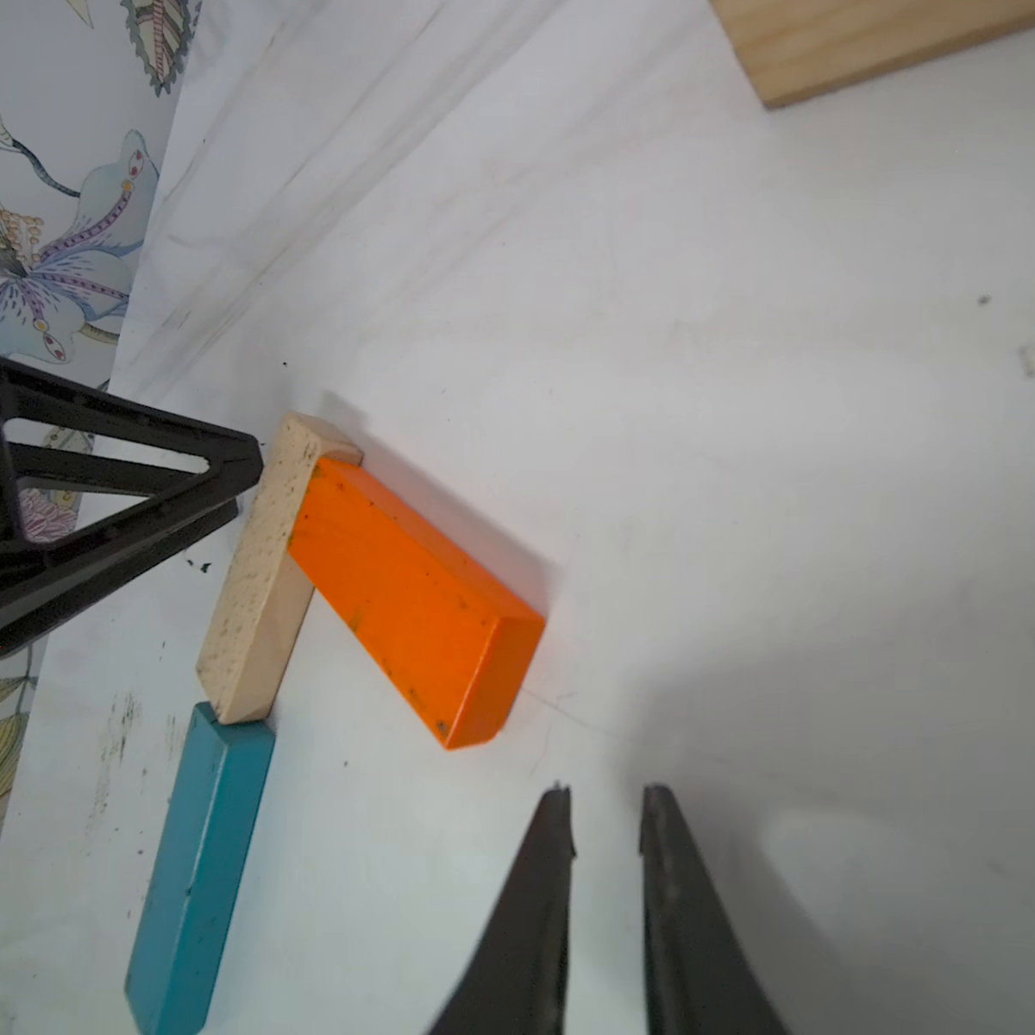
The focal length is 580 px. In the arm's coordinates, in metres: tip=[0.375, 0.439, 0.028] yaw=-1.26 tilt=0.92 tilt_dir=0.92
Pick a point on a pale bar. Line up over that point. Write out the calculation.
Pale bar: pixel (256, 573)
Spot straight below the gripper: (633, 815)
Offset right in the image ≈ -0.123 m
Offset up in the image ≈ 0.047 m
Image right, in the arm's axes = (cos(yaw), sin(yaw)) = (cos(-1.26), sin(-1.26)) = (0.306, -0.952)
Image up, in the arm's axes = (-sin(yaw), cos(yaw)) = (0.952, 0.306)
Move = offset right * image right + offset up * image up = -0.123 * (0.306, -0.952) + 0.047 * (0.952, 0.306) = (0.007, 0.131) m
Target = tip + move = (0.375, 0.439) + (0.007, 0.131) = (0.382, 0.570) m
Distance to move = sqrt(0.007^2 + 0.131^2) = 0.131 m
Lined up already (within 0.02 m)? 0.131 >= 0.02, so no
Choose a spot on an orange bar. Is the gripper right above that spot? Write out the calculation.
Orange bar: pixel (410, 599)
Spot straight below the gripper: (633, 815)
Offset right in the image ≈ -0.046 m
Offset up in the image ≈ 0.036 m
Image right, in the arm's axes = (cos(yaw), sin(yaw)) = (cos(-1.26), sin(-1.26)) = (0.306, -0.952)
Image up, in the arm's axes = (-sin(yaw), cos(yaw)) = (0.952, 0.306)
Move = offset right * image right + offset up * image up = -0.046 * (0.306, -0.952) + 0.036 * (0.952, 0.306) = (0.020, 0.055) m
Target = tip + move = (0.375, 0.439) + (0.020, 0.055) = (0.395, 0.494) m
Distance to move = sqrt(0.020^2 + 0.055^2) = 0.059 m
Lined up (within 0.02 m)? 0.059 >= 0.02, so no
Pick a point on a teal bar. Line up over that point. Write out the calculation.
Teal bar: pixel (200, 868)
Spot straight below the gripper: (633, 815)
Offset right in the image ≈ -0.142 m
Offset up in the image ≈ -0.032 m
Image right, in the arm's axes = (cos(yaw), sin(yaw)) = (cos(-1.26), sin(-1.26)) = (0.306, -0.952)
Image up, in the arm's axes = (-sin(yaw), cos(yaw)) = (0.952, 0.306)
Move = offset right * image right + offset up * image up = -0.142 * (0.306, -0.952) + (-0.032) * (0.952, 0.306) = (-0.074, 0.125) m
Target = tip + move = (0.375, 0.439) + (-0.074, 0.125) = (0.301, 0.564) m
Distance to move = sqrt((-0.074)^2 + 0.125^2) = 0.145 m
Lined up already (within 0.02 m)? 0.145 >= 0.02, so no
